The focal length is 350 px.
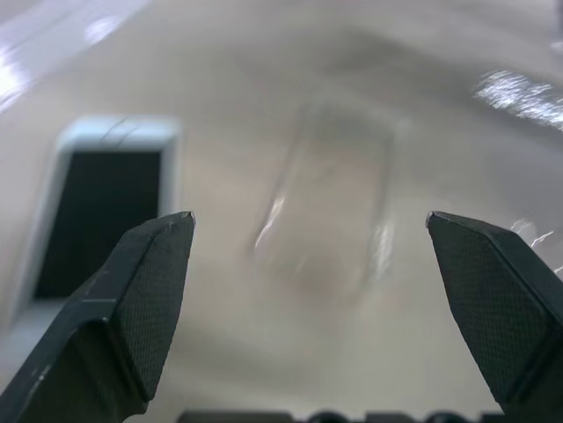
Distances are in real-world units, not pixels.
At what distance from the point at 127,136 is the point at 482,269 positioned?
16.8 centimetres

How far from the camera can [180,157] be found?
175 mm

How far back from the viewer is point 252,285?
146 mm

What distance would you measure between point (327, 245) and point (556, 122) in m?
0.210

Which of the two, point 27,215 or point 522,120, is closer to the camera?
point 27,215

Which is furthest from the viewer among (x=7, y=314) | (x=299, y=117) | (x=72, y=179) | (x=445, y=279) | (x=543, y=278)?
(x=299, y=117)

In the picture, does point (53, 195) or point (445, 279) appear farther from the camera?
point (53, 195)

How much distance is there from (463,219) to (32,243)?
157mm

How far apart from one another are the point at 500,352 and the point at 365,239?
10.0 cm

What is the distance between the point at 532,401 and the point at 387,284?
0.305 feet

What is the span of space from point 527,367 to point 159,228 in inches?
3.07

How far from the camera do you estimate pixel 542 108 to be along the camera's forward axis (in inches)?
9.94

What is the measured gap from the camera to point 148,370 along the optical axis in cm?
6.9

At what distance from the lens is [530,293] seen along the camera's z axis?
0.060 meters

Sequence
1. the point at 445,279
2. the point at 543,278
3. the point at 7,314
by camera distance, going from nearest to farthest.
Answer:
the point at 543,278
the point at 445,279
the point at 7,314

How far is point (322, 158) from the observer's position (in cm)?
19.1

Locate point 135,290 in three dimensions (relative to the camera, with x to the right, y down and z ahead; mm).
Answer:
(-27, 14, 64)

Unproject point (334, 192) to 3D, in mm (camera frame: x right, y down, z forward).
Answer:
(27, -10, 179)

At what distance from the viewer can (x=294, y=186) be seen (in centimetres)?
17.8

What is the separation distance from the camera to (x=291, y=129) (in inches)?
7.85

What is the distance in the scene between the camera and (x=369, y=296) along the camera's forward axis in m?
0.151

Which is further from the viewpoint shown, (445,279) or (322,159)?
(322,159)

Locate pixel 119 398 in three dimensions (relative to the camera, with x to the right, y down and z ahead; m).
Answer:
(-0.031, 0.035, 0.065)
